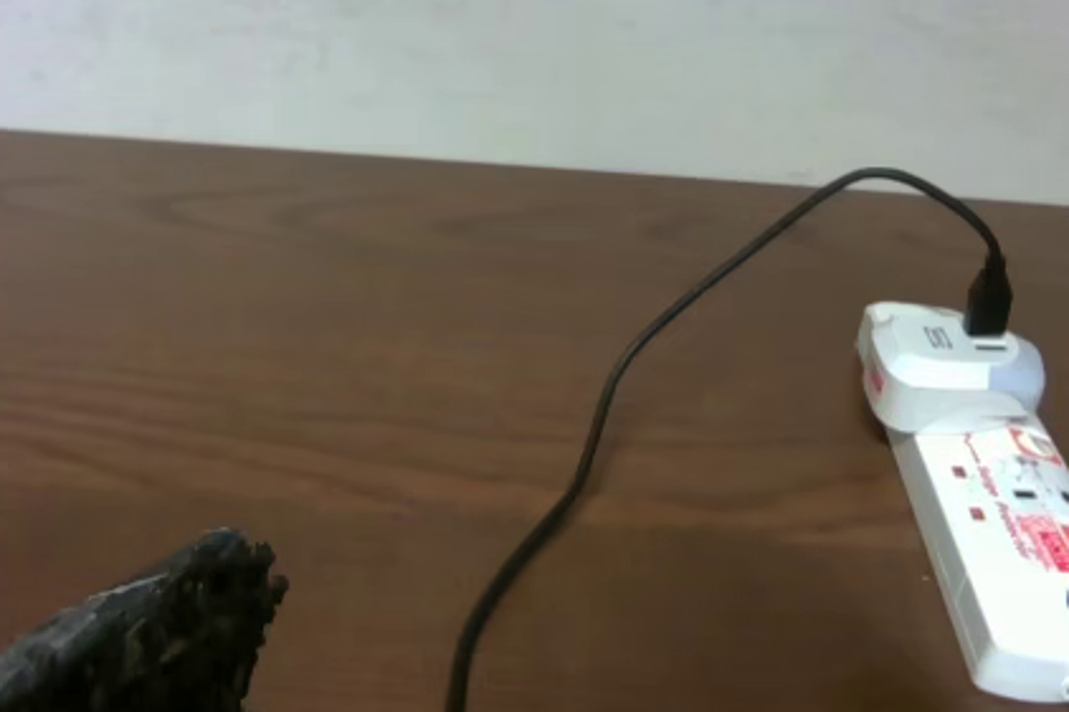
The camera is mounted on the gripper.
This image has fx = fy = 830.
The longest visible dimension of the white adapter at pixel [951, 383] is 16 cm.
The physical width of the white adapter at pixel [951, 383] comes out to 6 cm.
